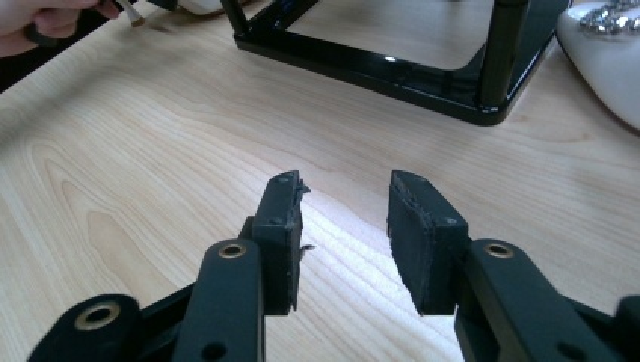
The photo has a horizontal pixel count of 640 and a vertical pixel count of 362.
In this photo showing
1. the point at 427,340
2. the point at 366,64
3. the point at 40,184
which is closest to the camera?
the point at 427,340

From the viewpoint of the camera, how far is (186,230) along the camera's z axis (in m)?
0.223

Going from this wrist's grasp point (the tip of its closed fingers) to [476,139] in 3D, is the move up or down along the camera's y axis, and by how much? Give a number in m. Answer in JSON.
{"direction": "up", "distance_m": 0.033}

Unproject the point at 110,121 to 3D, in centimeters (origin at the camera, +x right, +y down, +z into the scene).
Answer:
(-20.7, -5.9, 32.4)

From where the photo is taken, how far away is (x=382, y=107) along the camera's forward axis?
242 millimetres

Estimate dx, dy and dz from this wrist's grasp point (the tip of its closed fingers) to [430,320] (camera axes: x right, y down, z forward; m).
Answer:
(0.044, 0.060, 0.043)

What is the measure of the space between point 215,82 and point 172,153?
0.288 ft

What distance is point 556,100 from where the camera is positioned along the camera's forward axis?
0.684 feet

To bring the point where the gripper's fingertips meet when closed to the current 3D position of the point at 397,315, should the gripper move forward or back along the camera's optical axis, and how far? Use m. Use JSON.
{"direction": "forward", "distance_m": 0.048}

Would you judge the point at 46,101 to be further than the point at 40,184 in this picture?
Yes

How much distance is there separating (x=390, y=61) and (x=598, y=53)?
0.126 meters

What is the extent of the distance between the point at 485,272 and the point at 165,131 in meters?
0.291

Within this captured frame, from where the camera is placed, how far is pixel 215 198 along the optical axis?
0.233 m

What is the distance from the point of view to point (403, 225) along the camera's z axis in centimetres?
9.1

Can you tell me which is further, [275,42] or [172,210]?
[275,42]

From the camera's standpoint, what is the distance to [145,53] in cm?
39.0

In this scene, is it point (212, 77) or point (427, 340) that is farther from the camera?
point (212, 77)

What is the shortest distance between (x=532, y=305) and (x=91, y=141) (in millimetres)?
367

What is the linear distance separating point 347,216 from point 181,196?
0.415ft

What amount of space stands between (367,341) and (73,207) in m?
0.255

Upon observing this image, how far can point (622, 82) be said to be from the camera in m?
0.174

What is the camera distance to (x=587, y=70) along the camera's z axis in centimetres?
19.3

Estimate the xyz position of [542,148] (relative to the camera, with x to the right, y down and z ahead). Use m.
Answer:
(0.132, -0.019, 0.192)

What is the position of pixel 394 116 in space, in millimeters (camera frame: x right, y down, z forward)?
(54, -46, 235)

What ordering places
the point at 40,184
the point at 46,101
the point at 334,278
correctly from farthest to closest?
the point at 46,101, the point at 40,184, the point at 334,278

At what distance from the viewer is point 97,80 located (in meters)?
0.380

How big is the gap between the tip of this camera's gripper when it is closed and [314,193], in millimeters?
102
